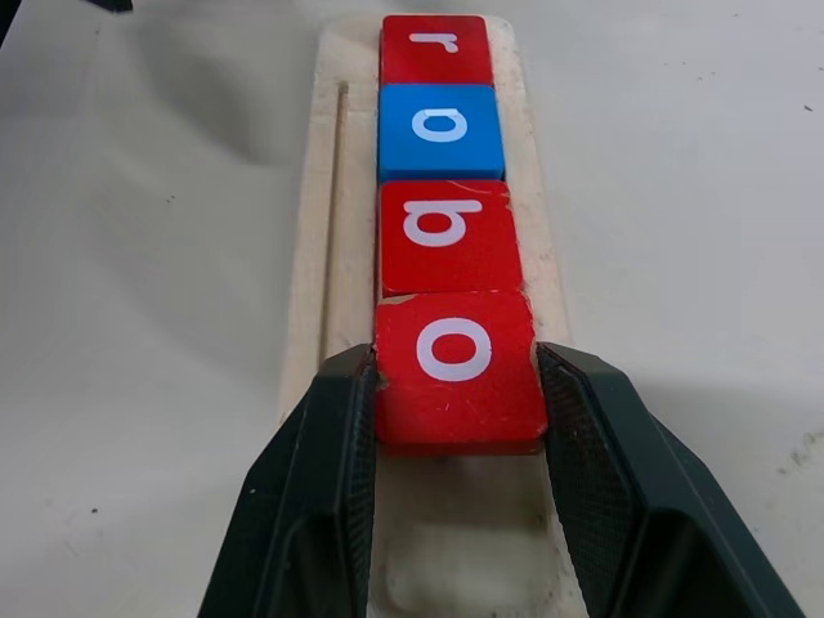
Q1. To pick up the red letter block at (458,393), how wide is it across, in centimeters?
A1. 2.8 centimeters

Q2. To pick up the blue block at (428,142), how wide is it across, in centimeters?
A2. 3.0 centimeters

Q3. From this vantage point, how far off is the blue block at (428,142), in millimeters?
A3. 125 millimeters

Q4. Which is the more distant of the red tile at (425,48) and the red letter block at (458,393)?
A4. the red tile

